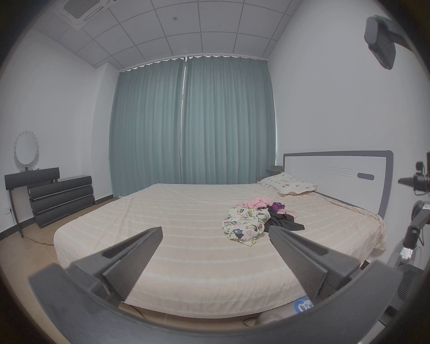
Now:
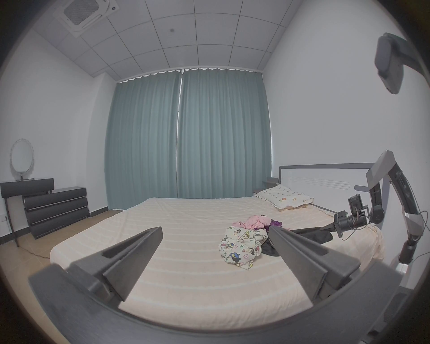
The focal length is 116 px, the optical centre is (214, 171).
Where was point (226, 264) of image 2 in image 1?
[229, 241]
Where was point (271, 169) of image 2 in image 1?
[275, 158]
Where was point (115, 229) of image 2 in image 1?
[120, 211]
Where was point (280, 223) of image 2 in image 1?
[283, 206]
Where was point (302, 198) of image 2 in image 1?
[305, 185]
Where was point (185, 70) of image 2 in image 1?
[189, 57]
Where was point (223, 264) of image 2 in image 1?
[226, 240]
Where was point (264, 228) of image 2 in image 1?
[266, 207]
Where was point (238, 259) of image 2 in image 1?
[241, 234]
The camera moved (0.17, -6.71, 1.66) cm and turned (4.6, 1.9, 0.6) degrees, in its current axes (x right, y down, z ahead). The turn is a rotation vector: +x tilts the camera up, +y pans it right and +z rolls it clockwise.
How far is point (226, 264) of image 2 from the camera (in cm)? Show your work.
Match in image 1: (229, 241)
Lens distortion: too large to triangulate
Depth by eye ≈ 43.3 cm
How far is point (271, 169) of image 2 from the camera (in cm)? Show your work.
Match in image 1: (275, 158)
Lens distortion: too large to triangulate
Depth by eye ≈ 202.2 cm
